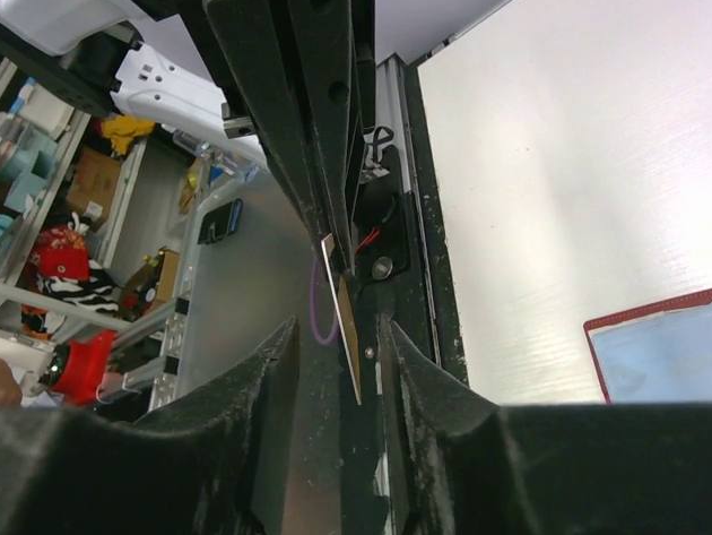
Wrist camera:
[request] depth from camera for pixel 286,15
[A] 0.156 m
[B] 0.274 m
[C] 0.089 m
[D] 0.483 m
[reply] A
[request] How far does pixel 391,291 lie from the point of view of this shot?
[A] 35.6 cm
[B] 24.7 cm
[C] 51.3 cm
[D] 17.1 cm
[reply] C
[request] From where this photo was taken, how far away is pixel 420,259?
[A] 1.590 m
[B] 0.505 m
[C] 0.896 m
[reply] B
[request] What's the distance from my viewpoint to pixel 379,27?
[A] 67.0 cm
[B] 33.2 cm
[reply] A
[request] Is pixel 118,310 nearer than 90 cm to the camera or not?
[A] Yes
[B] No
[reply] B
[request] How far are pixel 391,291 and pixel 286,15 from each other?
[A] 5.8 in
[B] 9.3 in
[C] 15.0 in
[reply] C
